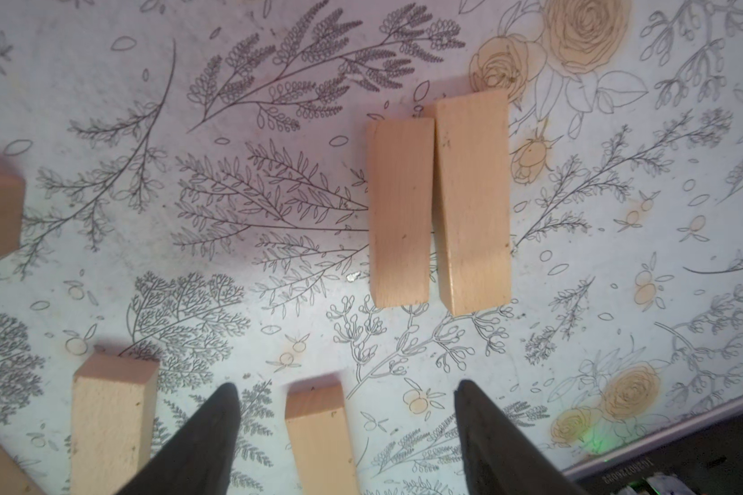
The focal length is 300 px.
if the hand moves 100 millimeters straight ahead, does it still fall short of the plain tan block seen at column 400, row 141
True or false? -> False
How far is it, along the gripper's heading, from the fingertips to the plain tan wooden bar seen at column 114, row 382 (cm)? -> 2.8
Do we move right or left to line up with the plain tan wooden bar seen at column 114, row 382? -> left
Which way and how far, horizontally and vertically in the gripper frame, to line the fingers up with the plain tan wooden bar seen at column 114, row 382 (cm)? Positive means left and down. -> 10.4, 2.8
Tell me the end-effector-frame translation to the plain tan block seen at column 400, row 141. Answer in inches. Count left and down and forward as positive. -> -0.8, -2.5, 2.3
